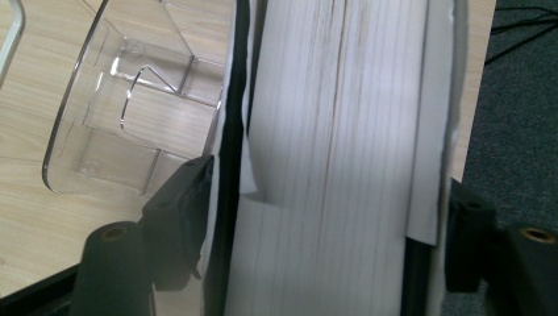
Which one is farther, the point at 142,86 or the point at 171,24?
the point at 142,86

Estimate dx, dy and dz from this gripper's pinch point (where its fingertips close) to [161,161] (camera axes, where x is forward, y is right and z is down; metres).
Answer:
(0.160, -0.120, -0.006)

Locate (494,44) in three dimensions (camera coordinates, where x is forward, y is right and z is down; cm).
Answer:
(100.1, 76.5, -40.5)

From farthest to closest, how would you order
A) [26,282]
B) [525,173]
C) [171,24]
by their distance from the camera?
[525,173]
[26,282]
[171,24]

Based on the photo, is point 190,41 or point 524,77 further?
point 524,77

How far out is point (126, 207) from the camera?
26.9cm

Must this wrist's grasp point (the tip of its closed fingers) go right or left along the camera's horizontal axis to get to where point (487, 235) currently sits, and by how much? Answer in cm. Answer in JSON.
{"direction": "right", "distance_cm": 4.3}

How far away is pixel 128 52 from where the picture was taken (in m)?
0.278

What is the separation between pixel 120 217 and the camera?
268 millimetres

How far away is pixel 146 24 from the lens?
0.241 metres

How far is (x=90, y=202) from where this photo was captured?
27.0 cm

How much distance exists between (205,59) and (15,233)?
0.245 metres

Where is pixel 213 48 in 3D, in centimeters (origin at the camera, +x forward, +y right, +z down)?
(28.1, -6.3, -10.9)

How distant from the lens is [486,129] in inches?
38.22

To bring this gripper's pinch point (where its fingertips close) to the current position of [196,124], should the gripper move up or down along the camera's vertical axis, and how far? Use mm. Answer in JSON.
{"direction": "up", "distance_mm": 41}

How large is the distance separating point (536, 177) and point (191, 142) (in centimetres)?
116.4

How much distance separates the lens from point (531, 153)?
955 millimetres

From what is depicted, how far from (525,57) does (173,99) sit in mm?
1241

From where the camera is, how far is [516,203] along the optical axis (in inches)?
37.02

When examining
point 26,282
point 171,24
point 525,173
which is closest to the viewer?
point 171,24

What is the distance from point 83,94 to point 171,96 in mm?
84

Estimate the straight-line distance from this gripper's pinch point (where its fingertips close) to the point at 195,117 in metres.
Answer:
0.193

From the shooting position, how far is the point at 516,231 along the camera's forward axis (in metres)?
0.065

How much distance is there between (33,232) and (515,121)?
127.2 centimetres

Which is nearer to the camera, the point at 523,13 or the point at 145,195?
the point at 145,195

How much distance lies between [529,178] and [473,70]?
3.099 feet

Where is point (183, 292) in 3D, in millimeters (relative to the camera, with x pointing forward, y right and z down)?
(259, -86, 122)
